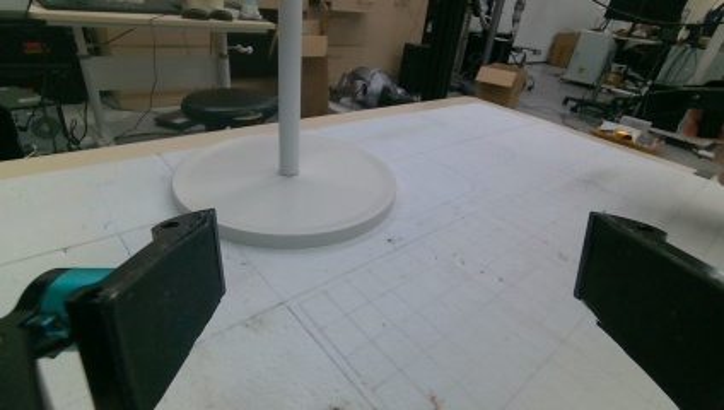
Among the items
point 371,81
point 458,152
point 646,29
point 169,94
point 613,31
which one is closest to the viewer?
point 458,152

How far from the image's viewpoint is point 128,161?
1.207 ft

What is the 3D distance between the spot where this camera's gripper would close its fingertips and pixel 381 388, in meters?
0.116

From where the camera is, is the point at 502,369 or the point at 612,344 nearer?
the point at 502,369

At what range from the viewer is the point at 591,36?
3.953 metres

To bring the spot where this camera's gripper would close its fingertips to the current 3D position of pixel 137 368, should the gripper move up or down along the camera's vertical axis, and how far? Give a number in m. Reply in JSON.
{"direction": "down", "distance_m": 0.018}

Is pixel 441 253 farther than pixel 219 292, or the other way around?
pixel 441 253

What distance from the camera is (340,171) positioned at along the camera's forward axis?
14.81 inches

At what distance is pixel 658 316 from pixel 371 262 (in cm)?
21.3

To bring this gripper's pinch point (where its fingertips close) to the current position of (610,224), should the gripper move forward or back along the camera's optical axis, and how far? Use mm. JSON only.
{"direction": "back", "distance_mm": 31}

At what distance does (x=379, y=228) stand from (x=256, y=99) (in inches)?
42.85

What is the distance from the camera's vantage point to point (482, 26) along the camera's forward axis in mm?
3483

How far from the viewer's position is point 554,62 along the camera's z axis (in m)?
4.813

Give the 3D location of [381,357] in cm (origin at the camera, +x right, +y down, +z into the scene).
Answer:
(1.1, 8.5, 20.6)

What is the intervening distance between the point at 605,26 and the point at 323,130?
426.1 cm

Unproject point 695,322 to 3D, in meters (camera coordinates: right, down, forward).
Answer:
(0.057, 0.020, 0.063)

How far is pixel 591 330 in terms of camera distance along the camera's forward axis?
0.241 meters

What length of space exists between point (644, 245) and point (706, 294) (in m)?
0.014

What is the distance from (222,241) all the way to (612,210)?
1.273 ft

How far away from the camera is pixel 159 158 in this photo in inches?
15.05

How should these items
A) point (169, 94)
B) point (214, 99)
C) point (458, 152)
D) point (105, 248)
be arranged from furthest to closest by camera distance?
point (169, 94), point (214, 99), point (458, 152), point (105, 248)

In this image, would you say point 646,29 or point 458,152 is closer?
point 458,152

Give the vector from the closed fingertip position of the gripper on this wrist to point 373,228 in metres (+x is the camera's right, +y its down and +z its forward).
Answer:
(-0.001, 0.012, 0.200)

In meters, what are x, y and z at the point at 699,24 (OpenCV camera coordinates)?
(2.725, -1.458, 2.988)

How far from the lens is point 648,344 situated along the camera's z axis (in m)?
0.073

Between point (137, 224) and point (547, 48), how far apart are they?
5.447 meters

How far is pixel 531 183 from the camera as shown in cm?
42.9
